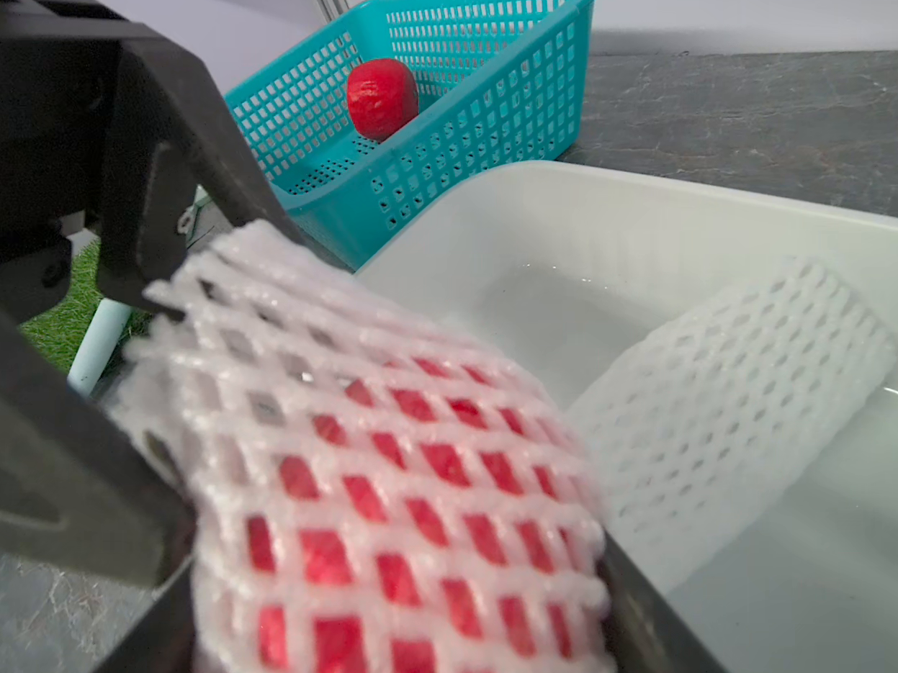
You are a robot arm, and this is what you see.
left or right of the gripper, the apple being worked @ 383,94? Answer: left
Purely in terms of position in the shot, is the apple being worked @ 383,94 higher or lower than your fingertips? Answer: higher
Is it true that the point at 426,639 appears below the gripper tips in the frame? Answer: yes
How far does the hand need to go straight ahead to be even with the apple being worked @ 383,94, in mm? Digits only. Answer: 422
